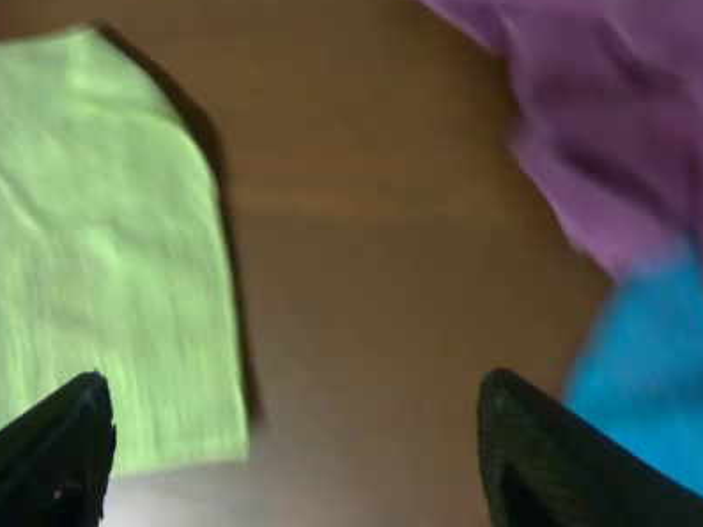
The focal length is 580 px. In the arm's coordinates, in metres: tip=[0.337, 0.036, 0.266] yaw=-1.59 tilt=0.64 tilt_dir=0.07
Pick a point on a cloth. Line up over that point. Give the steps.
Cloth: pixel (15, 267)
Spot straight below the gripper: (317, 353)
Gap right in the image ~ -0.203 m
Gap up in the image ~ 0.054 m
Image right, in the arm's axes = (cos(yaw), sin(yaw)) = (cos(-1.59), sin(-1.59)) = (-0.019, -1.000)
Image up, in the arm's axes = (-sin(yaw), cos(yaw)) = (1.000, -0.019)
Move = gap right * image right + gap up * image up = -0.203 * (-0.019, -1.000) + 0.054 * (1.000, -0.019) = (0.058, 0.202) m
New position = tip + move = (0.337, 0.036) + (0.058, 0.202) = (0.395, 0.238) m
Distance to move = sqrt(0.058**2 + 0.202**2) = 0.210 m
Lined up before moving (within 0.02 m)? 0.210 >= 0.02, so no
